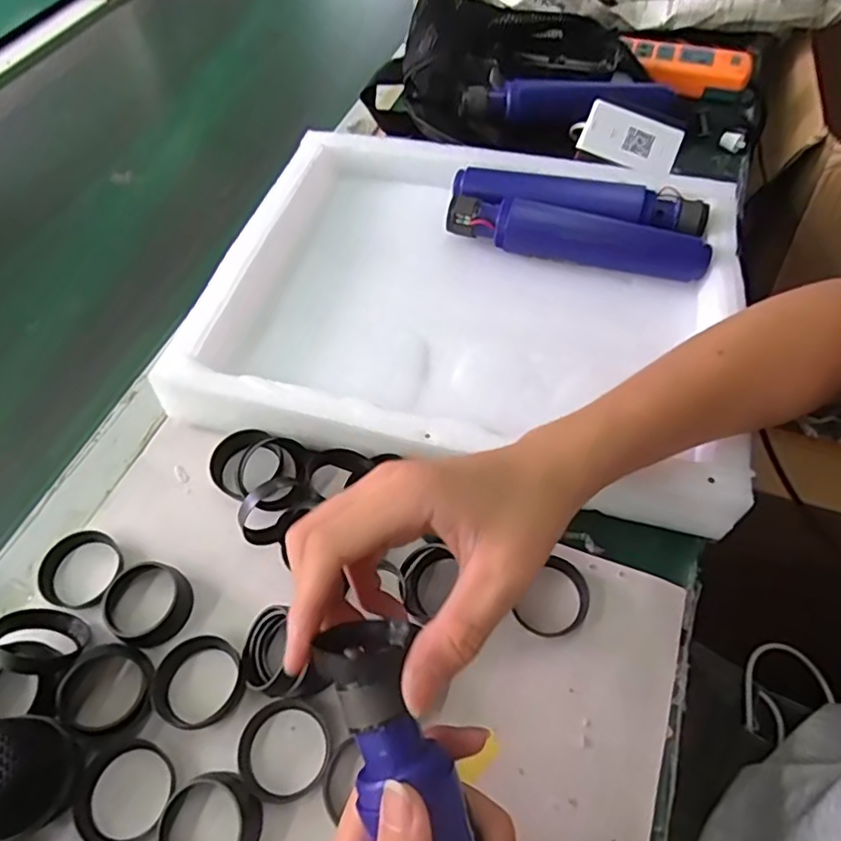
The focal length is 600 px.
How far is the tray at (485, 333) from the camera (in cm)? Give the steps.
Edge pixels: (151, 371), (751, 502)
Actual size ≈ 43.7 cm
Size in the image = √((751 − 151)² + (502 − 371)²) = 614 px
Depth = focal length × actual size / size in the image = 600 × 43.7 / 614 = 42.7 cm
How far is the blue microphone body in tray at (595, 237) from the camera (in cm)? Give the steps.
Edge pixels: (446, 212), (710, 264)
Actual size ≈ 19.9 cm
Size in the image = √((710 − 446)² + (264 − 212)²) = 269 px
Depth = focal length × actual size / size in the image = 600 × 19.9 / 269 = 44.4 cm
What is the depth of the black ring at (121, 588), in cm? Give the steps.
Edge pixels: (103, 604), (193, 604)
Actual size ≈ 4.9 cm
Size in the image = 193 − 103 = 90 px
Depth = focal length × actual size / size in the image = 600 × 4.9 / 90 = 32.7 cm
